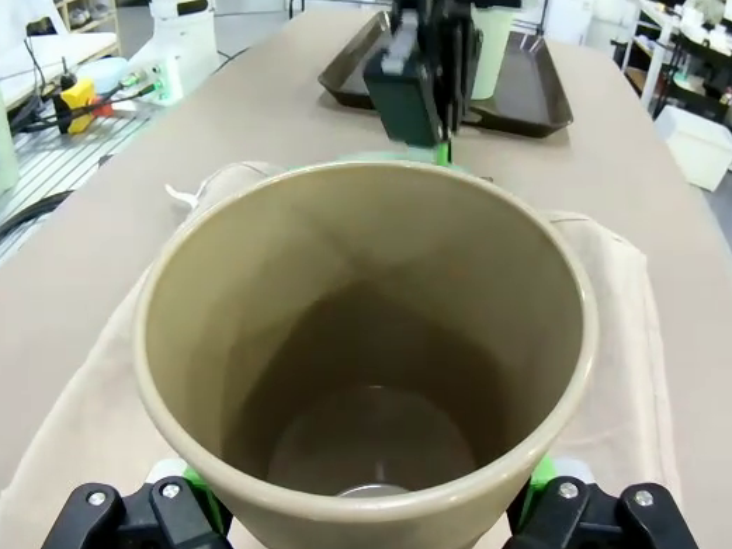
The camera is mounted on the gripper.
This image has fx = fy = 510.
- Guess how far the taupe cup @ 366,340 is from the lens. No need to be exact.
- Around 15 centimetres.
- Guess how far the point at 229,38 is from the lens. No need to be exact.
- Around 343 centimetres.
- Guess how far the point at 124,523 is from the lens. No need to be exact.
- Around 9 centimetres.
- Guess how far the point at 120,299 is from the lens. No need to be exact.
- Around 31 centimetres.
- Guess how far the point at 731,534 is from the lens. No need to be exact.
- Around 20 centimetres.
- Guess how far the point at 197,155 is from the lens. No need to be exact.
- Around 46 centimetres.
